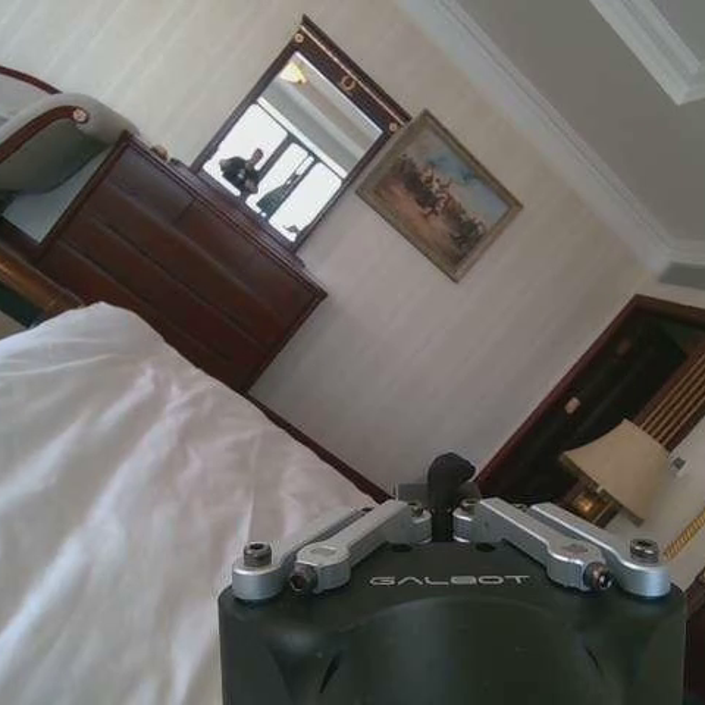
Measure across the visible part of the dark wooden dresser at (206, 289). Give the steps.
Real size ≈ 108.3 cm
Edge pixels: (82, 196), (282, 346)
Apparent size = √((282 - 82)² + (346 - 196)²) = 250 px
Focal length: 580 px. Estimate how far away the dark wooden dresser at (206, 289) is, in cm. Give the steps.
Distance from the camera = focal length × real size / apparent size = 580 × 108.3 / 250 = 251.3 cm
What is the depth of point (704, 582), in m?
2.01
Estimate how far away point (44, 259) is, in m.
2.52
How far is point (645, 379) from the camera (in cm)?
338.2
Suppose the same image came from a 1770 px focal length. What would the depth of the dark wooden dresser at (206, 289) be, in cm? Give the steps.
Distance from the camera = focal length × real size / apparent size = 1770 × 108.3 / 250 = 766.8 cm
